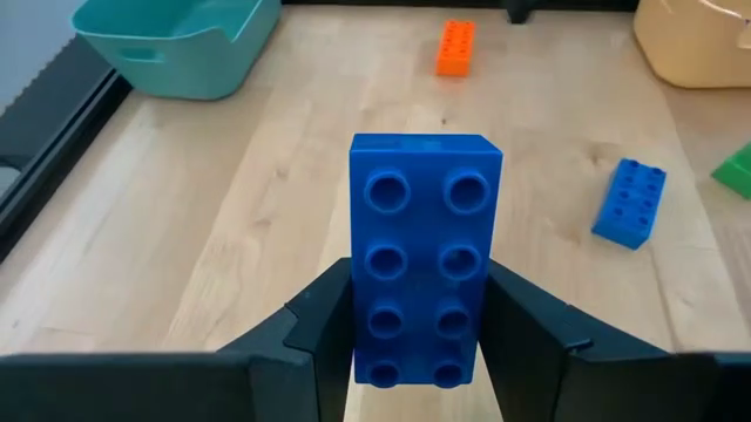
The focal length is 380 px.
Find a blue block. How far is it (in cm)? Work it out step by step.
Pixel: (424, 176)
Endpoints: (352, 260), (487, 260)
Apparent size = 487 - 352 = 135 px
Real size ≈ 3.0 cm
Distance from the camera = focal length * real size / apparent size = 380 * 3.0 / 135 = 8.4 cm
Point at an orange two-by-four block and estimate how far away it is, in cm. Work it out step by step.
Pixel: (454, 48)
Endpoints: (440, 45), (471, 51)
Apparent size = sqrt((471 - 440)^2 + (51 - 45)^2) = 32 px
Real size ≈ 3.1 cm
Distance from the camera = focal length * real size / apparent size = 380 * 3.1 / 32 = 36.8 cm
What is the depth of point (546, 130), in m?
0.333
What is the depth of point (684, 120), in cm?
32.9
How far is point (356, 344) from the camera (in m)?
0.092
